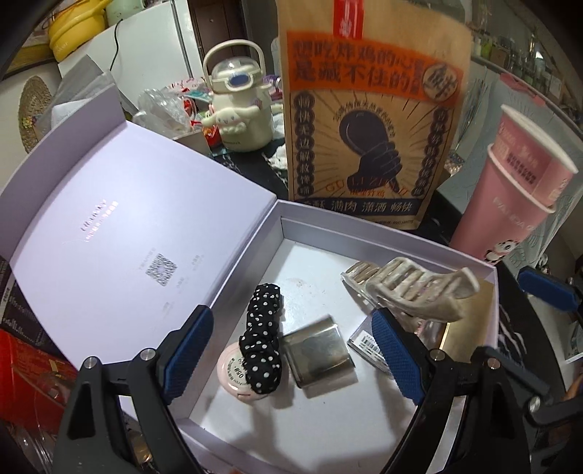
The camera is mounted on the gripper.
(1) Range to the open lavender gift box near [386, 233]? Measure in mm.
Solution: 180
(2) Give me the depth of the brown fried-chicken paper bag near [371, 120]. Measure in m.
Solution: 0.145
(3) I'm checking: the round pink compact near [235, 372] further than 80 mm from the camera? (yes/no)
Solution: Yes
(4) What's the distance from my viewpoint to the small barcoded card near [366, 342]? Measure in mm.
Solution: 160
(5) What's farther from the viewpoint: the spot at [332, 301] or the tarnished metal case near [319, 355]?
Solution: spot at [332, 301]
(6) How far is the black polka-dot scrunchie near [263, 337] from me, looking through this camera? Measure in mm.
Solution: 147
